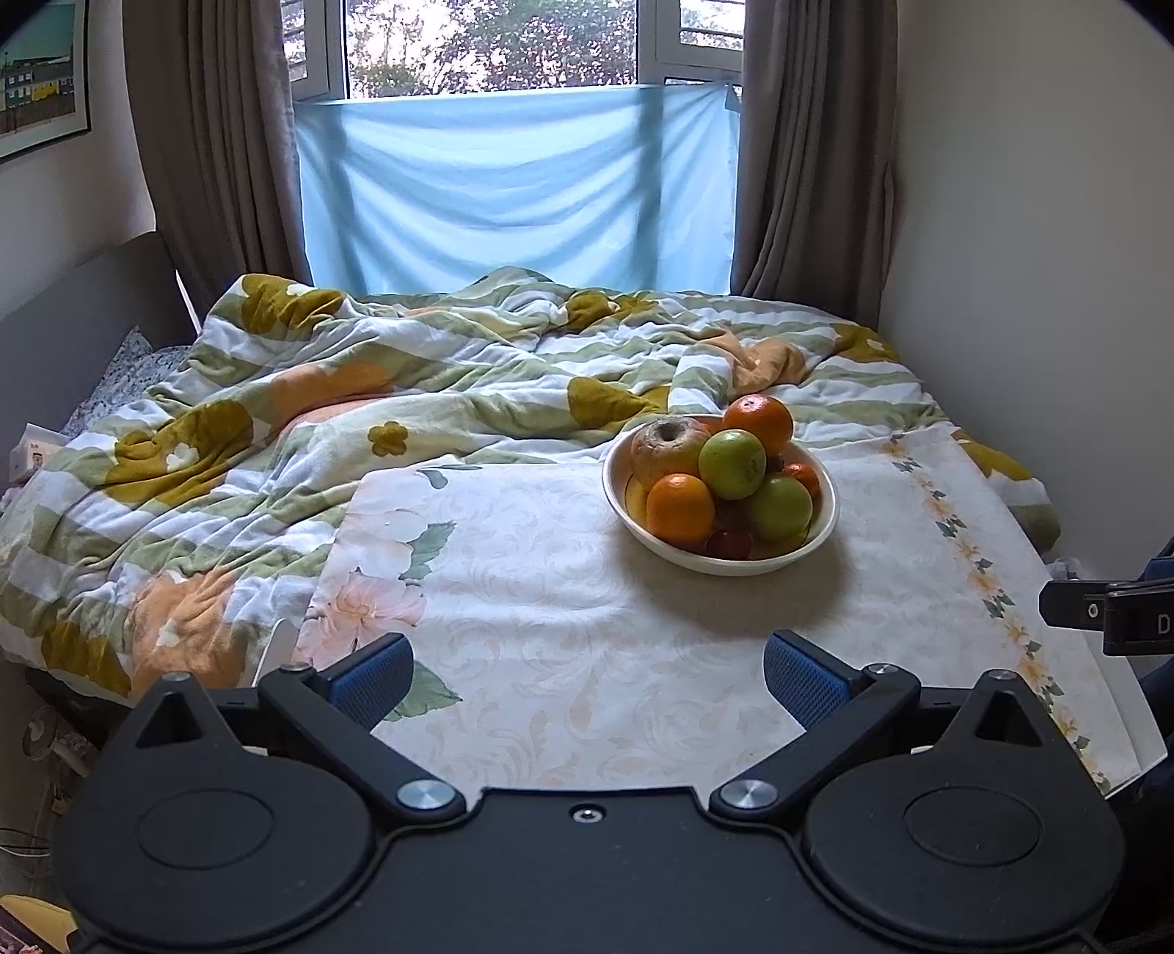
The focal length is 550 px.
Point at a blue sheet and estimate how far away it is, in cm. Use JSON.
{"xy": [609, 187], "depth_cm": 137.7}
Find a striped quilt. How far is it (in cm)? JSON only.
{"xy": [185, 525], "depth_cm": 69.9}
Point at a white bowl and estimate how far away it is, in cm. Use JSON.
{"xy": [617, 465], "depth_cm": 45.9}
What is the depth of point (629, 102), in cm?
120.5
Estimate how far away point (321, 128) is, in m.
1.149
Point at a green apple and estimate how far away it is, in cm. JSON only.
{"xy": [731, 461], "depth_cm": 38.3}
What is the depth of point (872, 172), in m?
1.123
